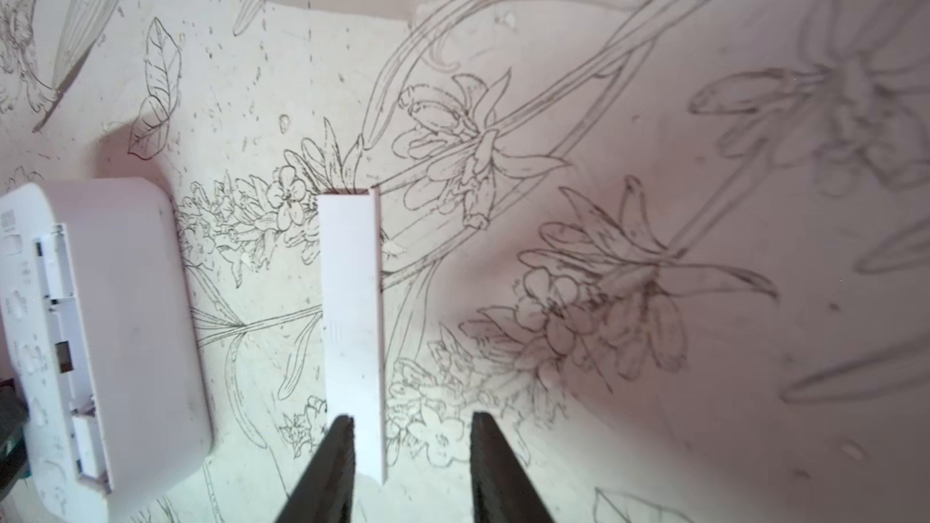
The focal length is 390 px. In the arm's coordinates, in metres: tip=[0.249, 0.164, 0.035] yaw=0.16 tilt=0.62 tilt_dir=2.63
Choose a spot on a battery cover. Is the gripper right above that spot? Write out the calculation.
Battery cover: pixel (350, 298)
Spot straight below the gripper: (461, 383)
Error right in the picture ≈ -0.041 m
Error up in the picture ≈ 0.021 m
Picture right, in the arm's axes = (cos(yaw), sin(yaw)) = (cos(0.16), sin(0.16)) = (0.987, 0.159)
Picture up, in the arm's axes = (-sin(yaw), cos(yaw)) = (-0.159, 0.987)
Move = error right · picture right + error up · picture up = -0.041 · (0.987, 0.159) + 0.021 · (-0.159, 0.987) = (-0.044, 0.014) m
Target = tip + move = (0.249, 0.164) + (-0.044, 0.014) = (0.205, 0.178) m
Distance to move = √((-0.044)² + 0.014²) = 0.046 m
Lined up (within 0.02 m)? 0.046 ≥ 0.02, so no
